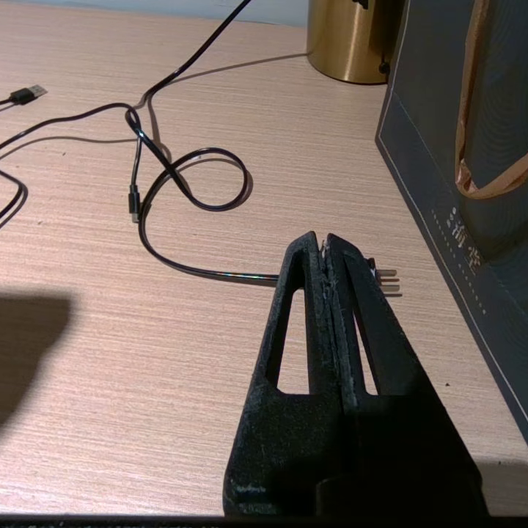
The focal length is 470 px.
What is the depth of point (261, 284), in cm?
34.7
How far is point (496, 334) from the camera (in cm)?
30.3
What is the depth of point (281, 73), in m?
0.521
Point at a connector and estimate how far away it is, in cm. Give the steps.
Location: (24, 96)
Opposite edges: (11, 101), (44, 89)
Apparent size = sqrt((44 - 11)^2 + (101 - 89)^2) = 35 px
True size: about 3.5 cm
Depth = focal length * true size / apparent size = 470 * 3.5 / 35 = 47.0 cm
